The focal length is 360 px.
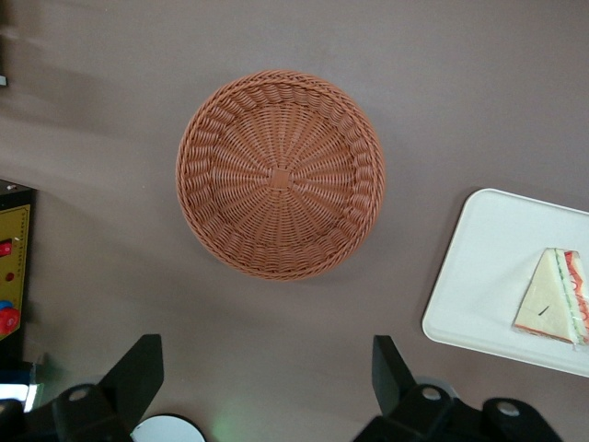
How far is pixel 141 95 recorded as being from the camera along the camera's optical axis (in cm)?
53.4

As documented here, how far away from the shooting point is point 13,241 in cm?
54.9

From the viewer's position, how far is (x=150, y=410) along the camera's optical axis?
0.67 meters

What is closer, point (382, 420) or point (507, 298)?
point (382, 420)

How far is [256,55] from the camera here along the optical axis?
0.51 meters

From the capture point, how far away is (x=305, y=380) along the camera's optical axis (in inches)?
25.08

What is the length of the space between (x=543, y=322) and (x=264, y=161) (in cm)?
48.4

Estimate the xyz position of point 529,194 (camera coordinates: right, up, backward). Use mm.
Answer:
(355, 47, -541)

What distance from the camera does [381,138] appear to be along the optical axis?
53.2cm

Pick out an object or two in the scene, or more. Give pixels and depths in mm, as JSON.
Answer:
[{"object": "tray", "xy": [488, 275], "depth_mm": 573}, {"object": "bare basket", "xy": [279, 176], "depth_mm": 536}, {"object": "sandwich", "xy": [552, 309], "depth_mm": 522}]

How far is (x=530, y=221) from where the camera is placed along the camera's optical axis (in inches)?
21.56

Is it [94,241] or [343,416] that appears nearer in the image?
[94,241]

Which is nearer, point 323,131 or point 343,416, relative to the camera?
point 323,131

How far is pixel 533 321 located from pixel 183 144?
59.1 centimetres

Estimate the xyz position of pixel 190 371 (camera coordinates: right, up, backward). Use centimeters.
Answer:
(-19.2, -26.4, -64.4)

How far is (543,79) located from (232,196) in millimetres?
479

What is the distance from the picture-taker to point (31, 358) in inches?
25.66

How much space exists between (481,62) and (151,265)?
23.45 inches
